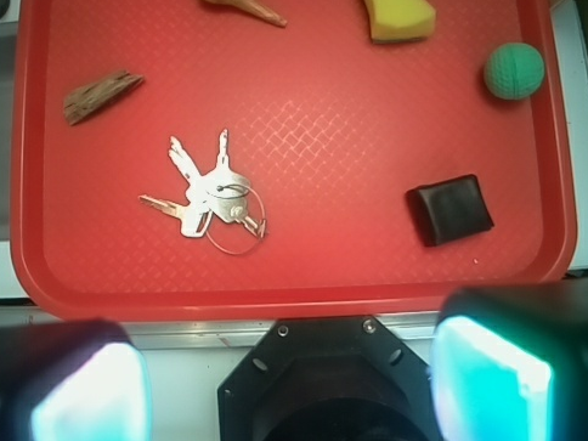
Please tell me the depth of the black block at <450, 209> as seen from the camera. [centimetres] 27.1 centimetres.
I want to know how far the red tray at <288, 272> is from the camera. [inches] 11.6 inches.
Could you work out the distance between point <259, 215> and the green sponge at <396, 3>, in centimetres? 18.0 centimetres.
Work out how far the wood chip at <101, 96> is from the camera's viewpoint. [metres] 0.285 metres.
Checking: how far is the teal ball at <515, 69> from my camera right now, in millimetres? 266 millimetres.
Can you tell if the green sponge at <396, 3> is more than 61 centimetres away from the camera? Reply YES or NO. NO.
